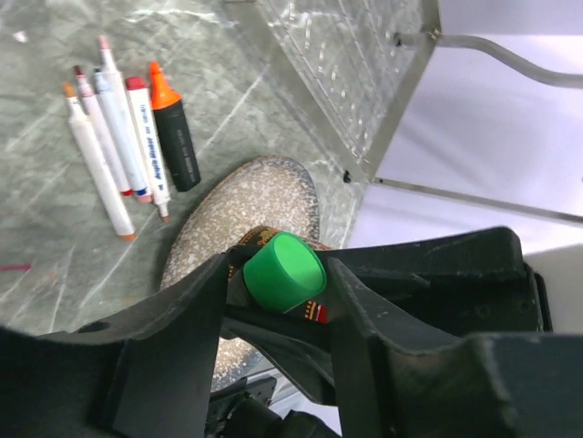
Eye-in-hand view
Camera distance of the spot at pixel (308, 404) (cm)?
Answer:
Roughly 70.8 centimetres
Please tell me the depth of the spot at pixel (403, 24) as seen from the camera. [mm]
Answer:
Roughly 621 millimetres
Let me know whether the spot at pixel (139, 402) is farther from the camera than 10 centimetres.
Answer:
No
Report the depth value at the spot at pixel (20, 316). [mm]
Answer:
Roughly 223 millimetres
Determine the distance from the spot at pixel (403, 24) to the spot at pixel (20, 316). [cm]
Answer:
Roughly 67.8 centimetres
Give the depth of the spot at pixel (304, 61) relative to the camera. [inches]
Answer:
Roughly 15.9 inches
